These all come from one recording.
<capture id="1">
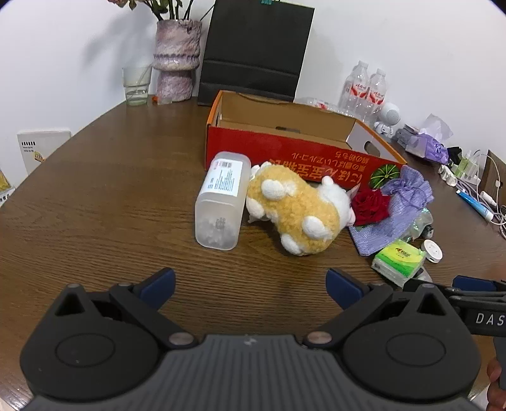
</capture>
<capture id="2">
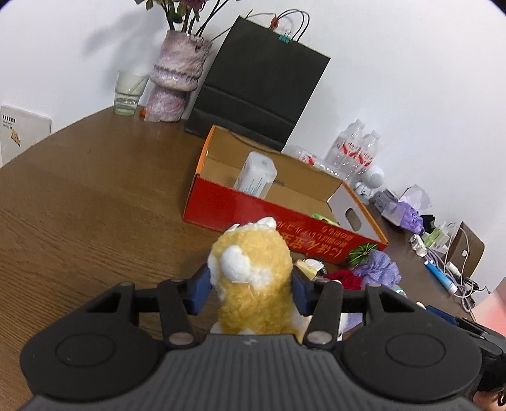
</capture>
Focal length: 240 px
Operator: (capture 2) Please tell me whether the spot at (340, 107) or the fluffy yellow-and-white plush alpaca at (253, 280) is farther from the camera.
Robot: The spot at (340, 107)
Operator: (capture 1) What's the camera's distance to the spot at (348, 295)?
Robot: 4.2 inches
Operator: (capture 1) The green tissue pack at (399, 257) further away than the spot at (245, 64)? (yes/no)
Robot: No
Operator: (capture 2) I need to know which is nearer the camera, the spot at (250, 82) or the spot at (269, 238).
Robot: The spot at (269, 238)
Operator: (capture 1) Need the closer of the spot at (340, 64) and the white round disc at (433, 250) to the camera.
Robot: The white round disc at (433, 250)
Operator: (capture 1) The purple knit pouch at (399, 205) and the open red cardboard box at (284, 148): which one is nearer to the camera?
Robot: The purple knit pouch
